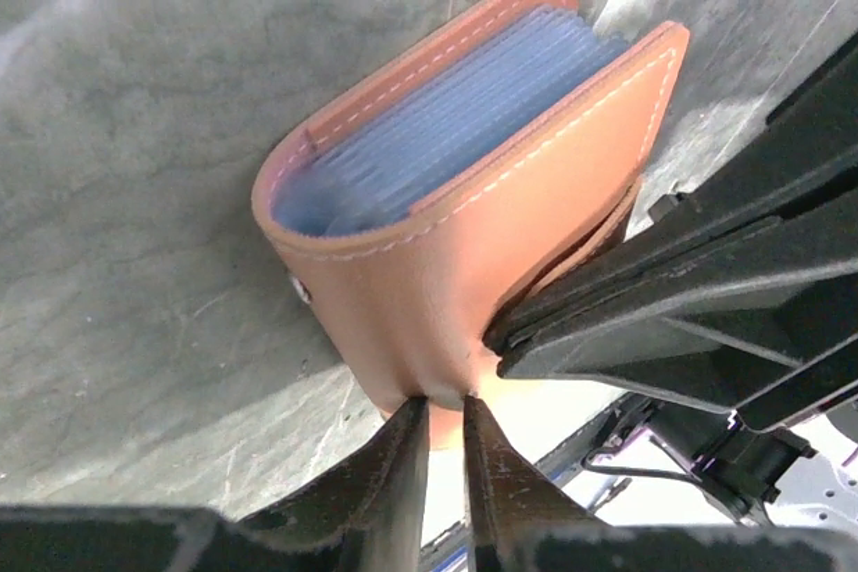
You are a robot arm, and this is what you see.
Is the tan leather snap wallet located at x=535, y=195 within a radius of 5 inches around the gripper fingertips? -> yes
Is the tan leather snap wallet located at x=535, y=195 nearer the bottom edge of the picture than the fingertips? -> no
